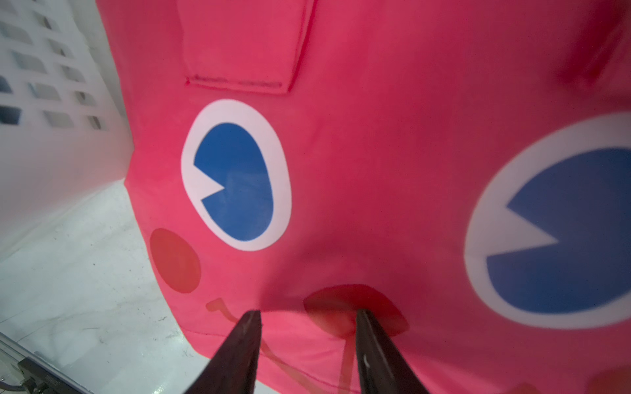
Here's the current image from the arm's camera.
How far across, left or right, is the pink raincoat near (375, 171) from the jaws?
right 2.1 cm
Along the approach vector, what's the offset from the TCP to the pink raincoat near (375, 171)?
0.7 cm
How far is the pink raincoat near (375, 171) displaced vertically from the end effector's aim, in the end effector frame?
up 6.2 cm
